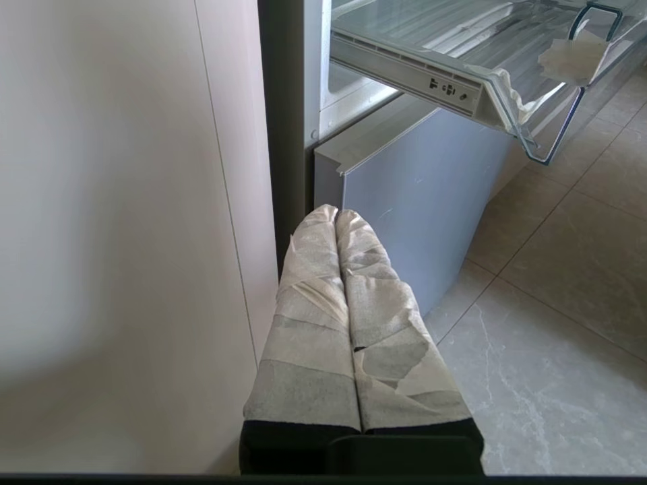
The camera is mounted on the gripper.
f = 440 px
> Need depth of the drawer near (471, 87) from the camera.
43.4 centimetres
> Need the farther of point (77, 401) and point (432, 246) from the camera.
point (432, 246)
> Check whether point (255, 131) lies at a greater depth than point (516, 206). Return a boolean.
false
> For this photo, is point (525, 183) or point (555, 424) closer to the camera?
point (555, 424)
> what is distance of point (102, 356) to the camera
47.1 centimetres
